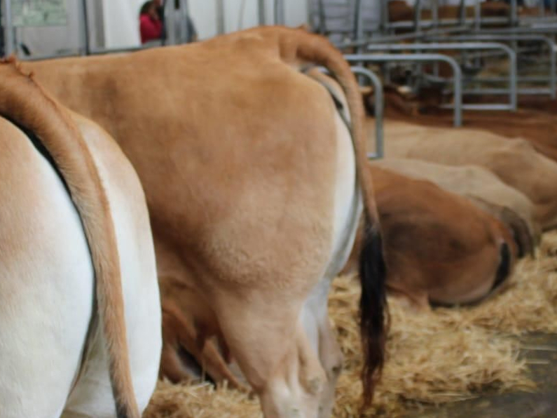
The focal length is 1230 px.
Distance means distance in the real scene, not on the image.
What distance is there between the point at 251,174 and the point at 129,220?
1.19m

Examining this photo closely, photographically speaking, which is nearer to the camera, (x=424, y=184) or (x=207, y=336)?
(x=207, y=336)

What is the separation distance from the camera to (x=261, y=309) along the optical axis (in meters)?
3.91

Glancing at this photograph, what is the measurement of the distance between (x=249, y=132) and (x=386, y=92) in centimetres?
756

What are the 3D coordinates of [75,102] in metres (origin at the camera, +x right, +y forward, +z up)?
(-0.66, 4.05, 0.35)

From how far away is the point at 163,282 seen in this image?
4.12m

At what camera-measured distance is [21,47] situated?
877 cm

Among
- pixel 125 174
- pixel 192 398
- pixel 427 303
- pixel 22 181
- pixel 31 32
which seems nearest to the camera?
pixel 22 181

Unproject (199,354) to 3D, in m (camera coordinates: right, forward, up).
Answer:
(-0.34, 5.22, -0.62)

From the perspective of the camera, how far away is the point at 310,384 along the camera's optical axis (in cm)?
413

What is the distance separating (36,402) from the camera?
2271 millimetres

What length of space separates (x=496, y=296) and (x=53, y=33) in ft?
32.1

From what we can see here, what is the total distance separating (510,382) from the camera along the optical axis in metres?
5.71

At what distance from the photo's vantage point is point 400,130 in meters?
9.46

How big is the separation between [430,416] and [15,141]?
3.30m

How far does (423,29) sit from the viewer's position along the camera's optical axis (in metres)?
16.8

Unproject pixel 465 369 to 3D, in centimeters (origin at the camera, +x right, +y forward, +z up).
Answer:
(88, 571, -76)

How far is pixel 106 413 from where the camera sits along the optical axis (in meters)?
2.62

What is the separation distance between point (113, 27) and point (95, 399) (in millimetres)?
13961

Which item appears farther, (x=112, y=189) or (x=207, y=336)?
(x=207, y=336)

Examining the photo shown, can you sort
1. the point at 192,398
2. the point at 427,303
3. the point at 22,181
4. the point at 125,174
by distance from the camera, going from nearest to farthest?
1. the point at 22,181
2. the point at 125,174
3. the point at 192,398
4. the point at 427,303

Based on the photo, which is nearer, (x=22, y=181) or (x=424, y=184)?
(x=22, y=181)

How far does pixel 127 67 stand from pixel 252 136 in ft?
1.64
